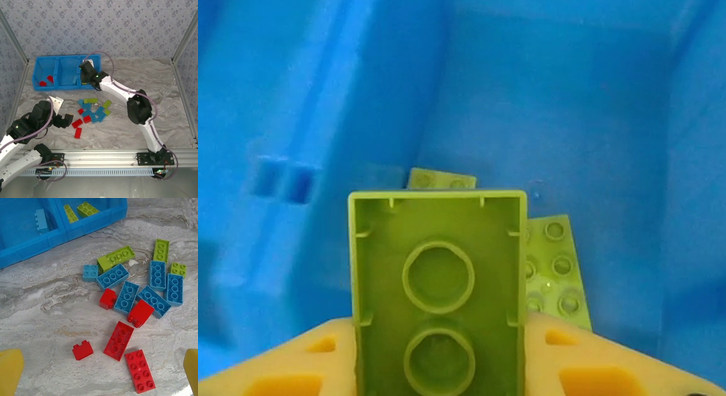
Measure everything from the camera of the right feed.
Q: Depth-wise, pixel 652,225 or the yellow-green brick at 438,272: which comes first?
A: The yellow-green brick at 438,272 sits closer.
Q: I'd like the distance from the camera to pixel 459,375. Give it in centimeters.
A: 8.3 cm.
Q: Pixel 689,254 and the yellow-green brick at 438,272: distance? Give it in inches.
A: They're about 6.1 in apart.
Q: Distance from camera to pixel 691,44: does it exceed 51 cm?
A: No
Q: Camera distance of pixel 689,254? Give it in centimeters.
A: Close to 20.6 cm.
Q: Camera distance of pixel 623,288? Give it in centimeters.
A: The camera is 23.1 cm from pixel 623,288.
